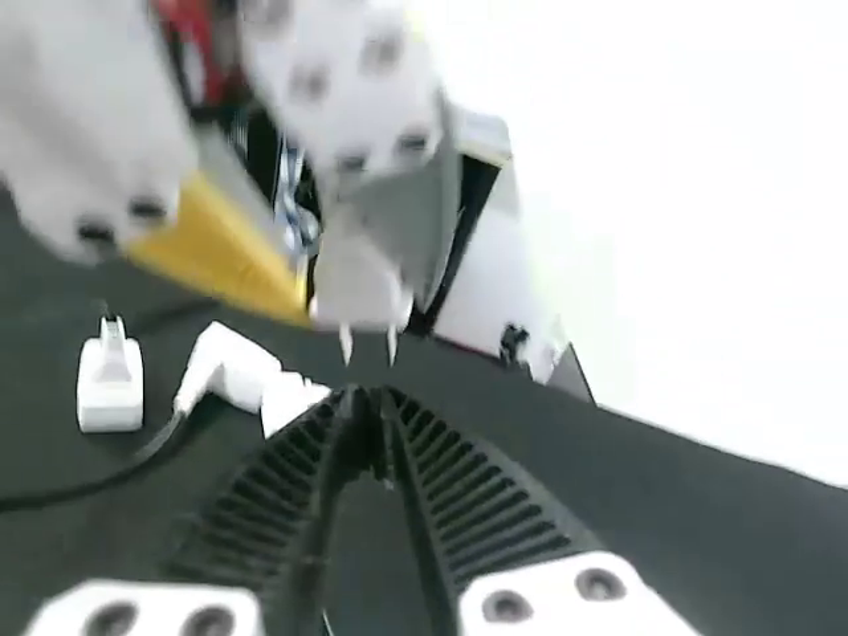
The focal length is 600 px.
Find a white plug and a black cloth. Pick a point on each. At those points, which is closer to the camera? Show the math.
White plug: pixel (110, 380), depth ~ 30.4 cm
Black cloth: pixel (737, 539), depth ~ 40.8 cm
Comparison: 30.4 < 40.8
Answer: white plug
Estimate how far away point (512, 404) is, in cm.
46.1
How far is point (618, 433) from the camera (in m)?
0.48
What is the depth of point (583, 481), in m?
0.41
